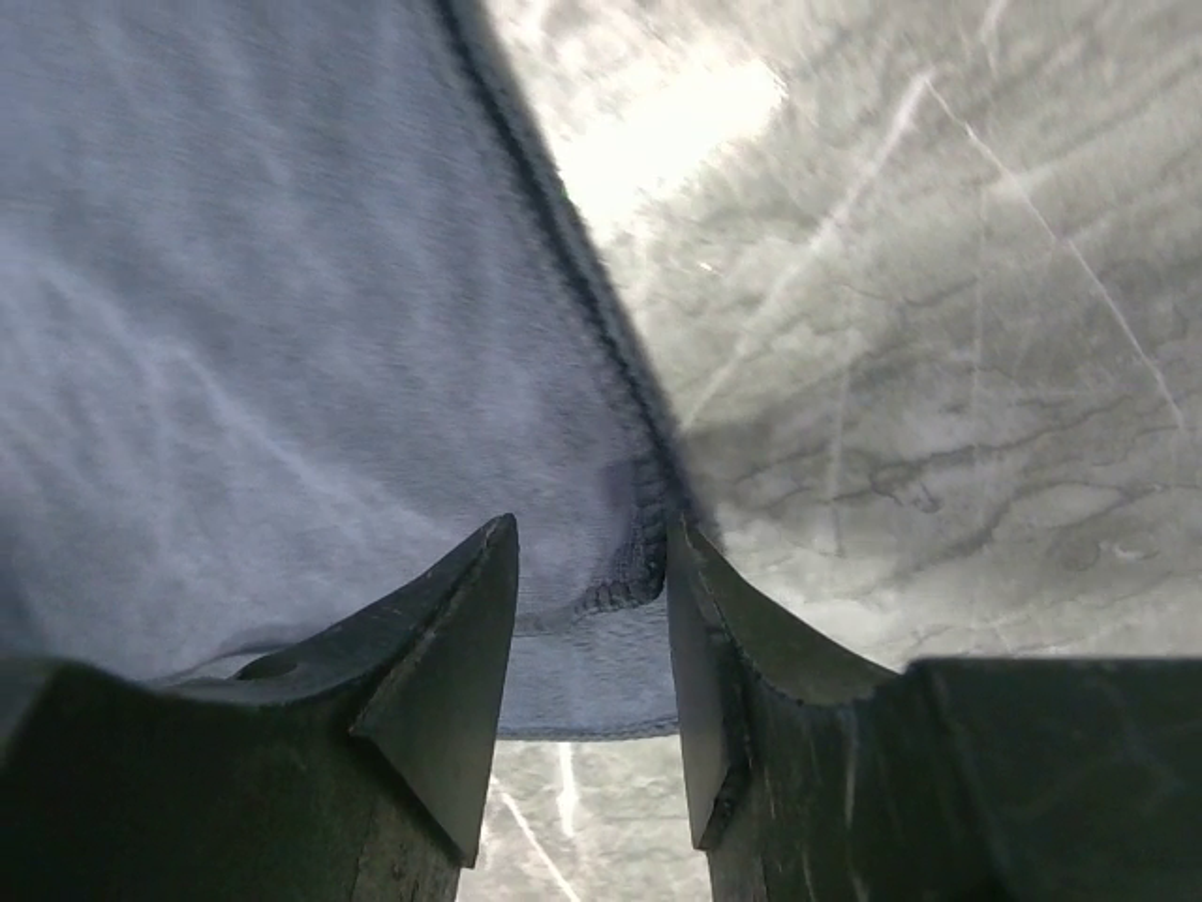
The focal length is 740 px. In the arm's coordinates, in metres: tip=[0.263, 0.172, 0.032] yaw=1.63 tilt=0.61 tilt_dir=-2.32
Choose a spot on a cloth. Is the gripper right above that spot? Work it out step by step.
Cloth: pixel (314, 333)
Spot straight below the gripper: (632, 495)
Error right in the picture ≈ -0.089 m
Error up in the picture ≈ 0.027 m
Picture right, in the arm's axes = (cos(yaw), sin(yaw)) = (cos(1.63), sin(1.63)) = (-0.059, 0.998)
Picture up, in the arm's axes = (-sin(yaw), cos(yaw)) = (-0.998, -0.059)
Move = error right * picture right + error up * picture up = -0.089 * (-0.059, 0.998) + 0.027 * (-0.998, -0.059) = (-0.022, -0.090) m
Target = tip + move = (0.263, 0.172) + (-0.022, -0.090) = (0.241, 0.082) m
Distance to move = sqrt((-0.022)^2 + (-0.090)^2) = 0.093 m
Lined up (within 0.02 m)? 0.093 >= 0.02, so no
